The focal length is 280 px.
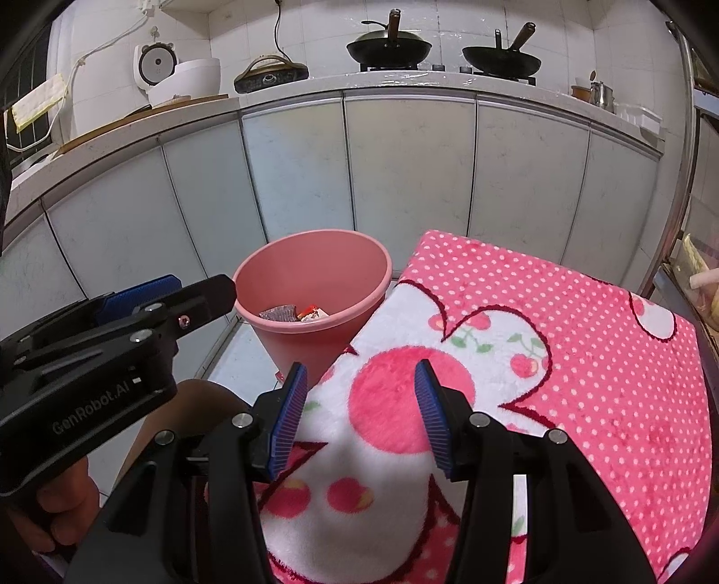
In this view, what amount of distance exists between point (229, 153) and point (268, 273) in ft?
2.023

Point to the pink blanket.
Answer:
[562,342]

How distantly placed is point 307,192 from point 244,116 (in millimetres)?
372

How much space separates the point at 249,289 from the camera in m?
0.389

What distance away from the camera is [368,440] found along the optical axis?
7.54 inches

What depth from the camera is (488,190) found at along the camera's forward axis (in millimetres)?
760

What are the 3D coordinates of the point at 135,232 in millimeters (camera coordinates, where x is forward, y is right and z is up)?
(478, -527, 148)

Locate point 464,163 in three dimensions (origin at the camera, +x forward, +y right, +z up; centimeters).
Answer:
(72.7, 31.5, 40.0)

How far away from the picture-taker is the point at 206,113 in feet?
1.935

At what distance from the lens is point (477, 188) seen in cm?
76.6

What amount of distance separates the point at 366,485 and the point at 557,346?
235 millimetres

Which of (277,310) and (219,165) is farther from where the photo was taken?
(219,165)

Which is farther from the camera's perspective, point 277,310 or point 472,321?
point 277,310

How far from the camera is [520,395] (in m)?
0.207

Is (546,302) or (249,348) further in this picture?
(249,348)

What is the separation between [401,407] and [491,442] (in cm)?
15.6

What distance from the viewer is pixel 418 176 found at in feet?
2.606

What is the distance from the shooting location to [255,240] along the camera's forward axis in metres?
1.009
